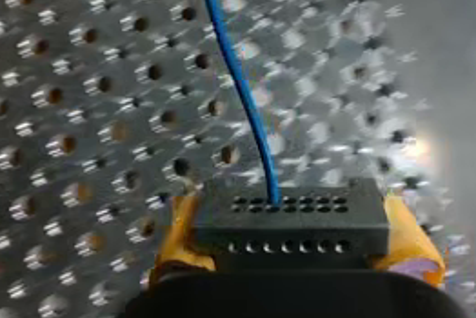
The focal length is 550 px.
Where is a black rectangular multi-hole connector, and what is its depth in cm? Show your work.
Pixel: (324, 229)
Endpoints: (193, 225), (387, 222)
Size in pixels = sqrt((387 - 193)**2 + (225 - 222)**2) = 194 px
Physical size ~ 3.9 cm
Depth = focal length * physical size / size in pixels = 550 * 3.9 / 194 = 11.1 cm
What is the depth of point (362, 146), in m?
0.22
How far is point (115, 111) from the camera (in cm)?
21.5
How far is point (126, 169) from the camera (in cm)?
21.5
